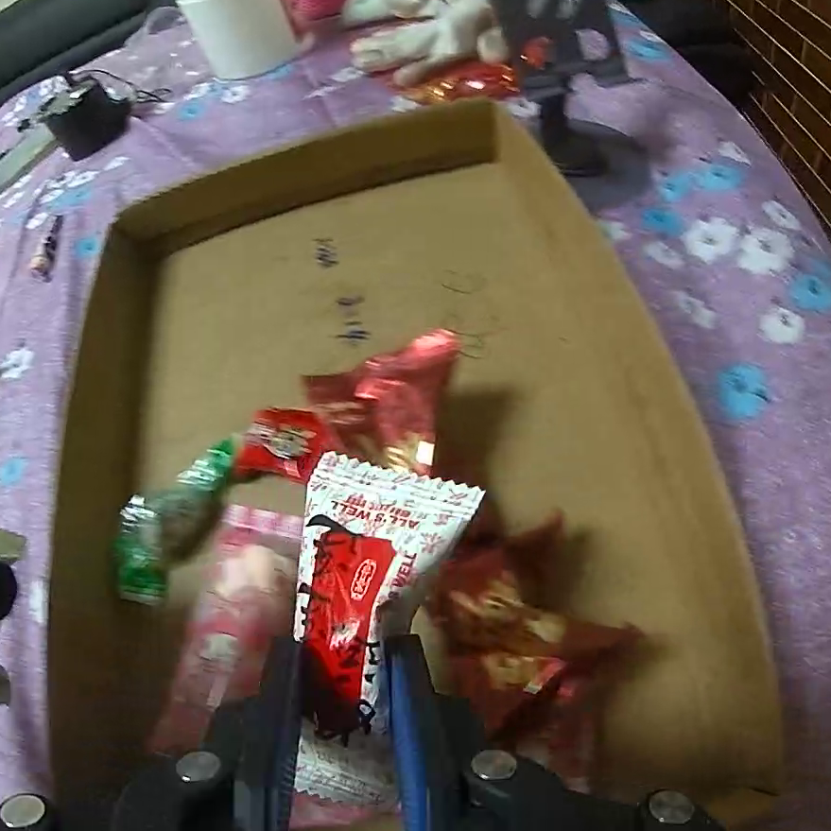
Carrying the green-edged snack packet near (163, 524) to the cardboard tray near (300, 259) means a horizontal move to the right in the frame.
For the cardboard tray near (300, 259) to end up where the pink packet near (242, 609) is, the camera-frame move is 1.0 cm to the left, 14.7 cm down and 8.2 cm back.
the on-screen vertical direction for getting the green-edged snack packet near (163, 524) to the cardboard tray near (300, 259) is up
